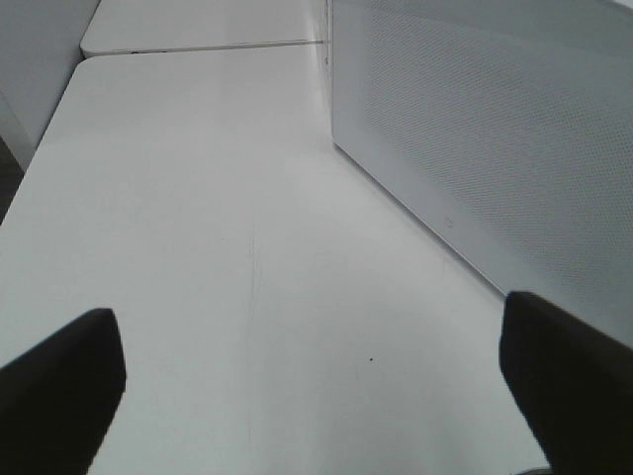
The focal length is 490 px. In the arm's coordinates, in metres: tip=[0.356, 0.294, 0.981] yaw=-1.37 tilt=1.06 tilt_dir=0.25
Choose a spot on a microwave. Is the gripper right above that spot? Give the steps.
Microwave: pixel (496, 129)
Where the gripper would land: below the image
Gap right in the image ~ 0.119 m
Gap up in the image ~ 0.210 m
Image right, in the arm's axes = (cos(yaw), sin(yaw)) = (cos(-1.37), sin(-1.37)) = (0.199, -0.980)
Image up, in the arm's axes = (-sin(yaw), cos(yaw)) = (0.980, 0.199)
Move = gap right * image right + gap up * image up = 0.119 * (0.199, -0.980) + 0.210 * (0.980, 0.199) = (0.229, -0.075) m
New position = tip + move = (0.356, 0.294) + (0.229, -0.075) = (0.585, 0.219) m
Length of the move = sqrt(0.229**2 + (-0.075)**2) = 0.241 m
Lined up (within 0.02 m)? 0.241 >= 0.02, so no
